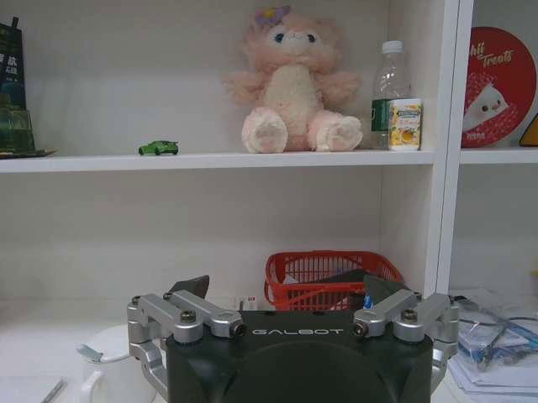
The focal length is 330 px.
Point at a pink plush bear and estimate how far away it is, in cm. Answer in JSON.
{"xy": [292, 52], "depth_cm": 57.2}
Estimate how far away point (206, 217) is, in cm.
74.7
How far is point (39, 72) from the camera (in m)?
0.695
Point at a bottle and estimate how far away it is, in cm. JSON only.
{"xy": [391, 84], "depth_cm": 54.7}
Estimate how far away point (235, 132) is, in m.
0.709
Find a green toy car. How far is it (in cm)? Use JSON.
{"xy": [157, 147], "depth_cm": 54.7}
